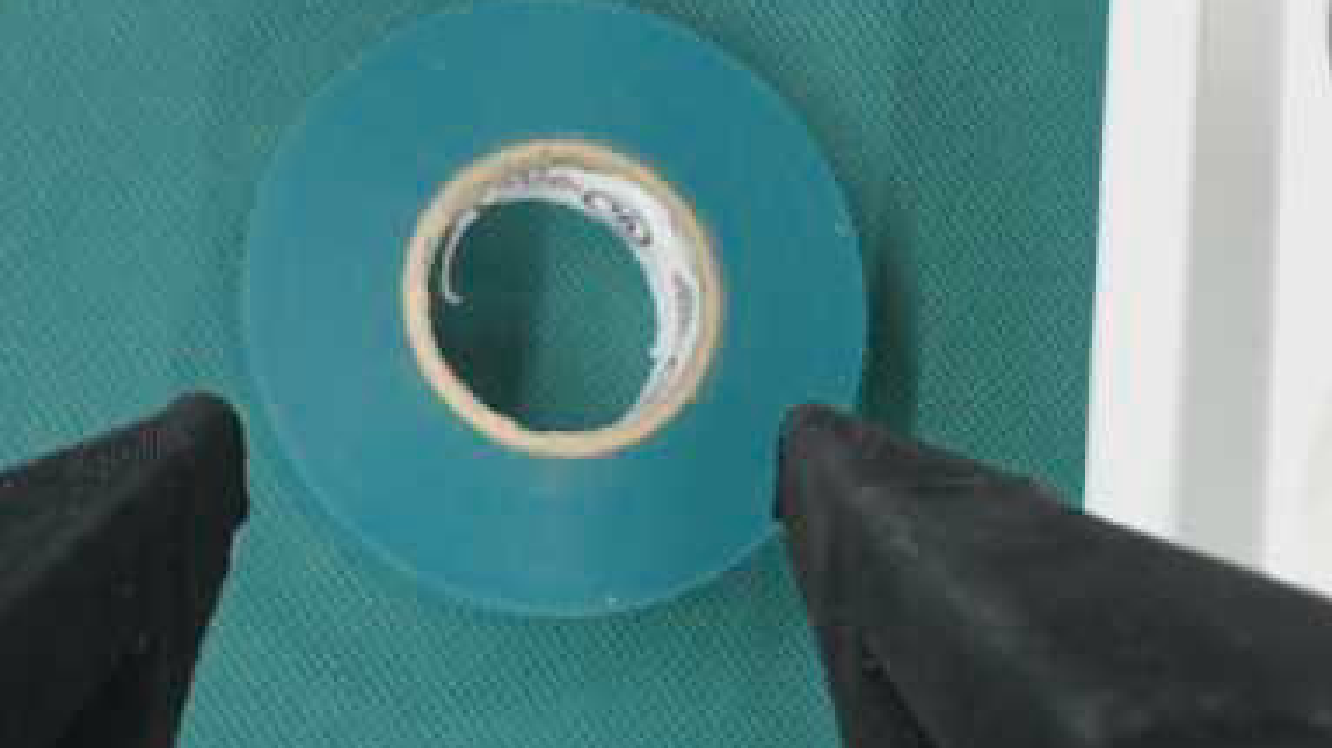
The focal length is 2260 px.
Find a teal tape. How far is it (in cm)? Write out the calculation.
Position in the image: (502, 523)
Endpoints: (390, 557), (707, 42)
Apparent size = sqrt((707 - 390)^2 + (557 - 42)^2) = 605 px
Physical size ≈ 7.1 cm
Depth = focal length * physical size / apparent size = 2260 * 7.1 / 605 = 26.5 cm
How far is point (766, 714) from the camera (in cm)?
27.2
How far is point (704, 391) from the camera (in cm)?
25.8
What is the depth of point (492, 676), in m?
0.267
